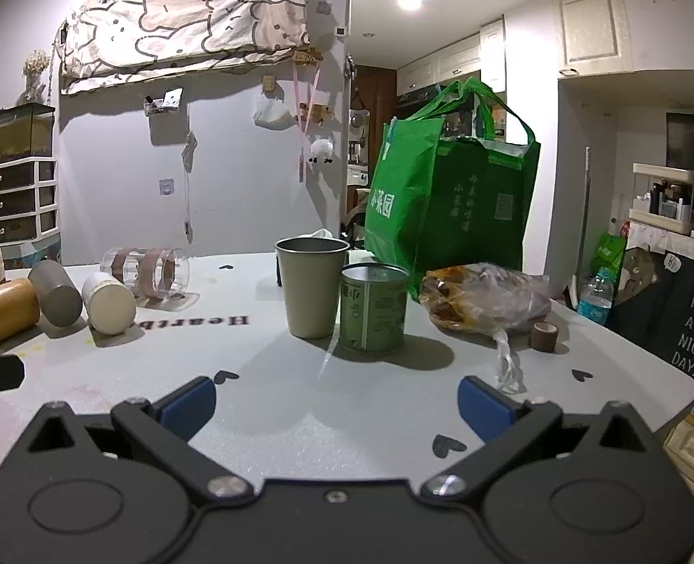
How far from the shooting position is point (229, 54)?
1107mm

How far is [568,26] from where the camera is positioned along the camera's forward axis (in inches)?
48.60

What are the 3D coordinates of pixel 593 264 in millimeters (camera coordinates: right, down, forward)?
(1328, -96, 1696)

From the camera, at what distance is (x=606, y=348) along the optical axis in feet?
1.30

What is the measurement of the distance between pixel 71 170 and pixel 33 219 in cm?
27.0

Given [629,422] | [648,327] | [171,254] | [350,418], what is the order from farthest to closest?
[648,327]
[171,254]
[350,418]
[629,422]

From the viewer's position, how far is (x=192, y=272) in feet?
2.14

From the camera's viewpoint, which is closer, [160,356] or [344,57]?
[160,356]

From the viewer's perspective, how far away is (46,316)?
1.220 ft

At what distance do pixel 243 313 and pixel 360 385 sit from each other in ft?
0.71

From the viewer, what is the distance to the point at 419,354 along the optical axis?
0.40 metres

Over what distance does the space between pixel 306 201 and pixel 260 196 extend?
17.6cm

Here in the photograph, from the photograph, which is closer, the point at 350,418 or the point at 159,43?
the point at 350,418

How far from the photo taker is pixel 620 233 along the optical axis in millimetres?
1584

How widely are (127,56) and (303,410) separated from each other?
4.516ft

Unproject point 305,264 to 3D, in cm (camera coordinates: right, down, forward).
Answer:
(-4.3, -1.8, 38.7)

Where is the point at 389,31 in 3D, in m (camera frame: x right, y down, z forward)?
(0.321, -1.825, 2.266)

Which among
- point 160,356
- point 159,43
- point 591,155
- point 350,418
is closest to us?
point 350,418

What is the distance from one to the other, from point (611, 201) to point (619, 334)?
2.813 feet

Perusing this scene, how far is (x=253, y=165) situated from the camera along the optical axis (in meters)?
1.29

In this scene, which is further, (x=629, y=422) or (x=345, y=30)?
(x=345, y=30)

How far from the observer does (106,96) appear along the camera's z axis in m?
1.04

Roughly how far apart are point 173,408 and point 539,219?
197.8 cm
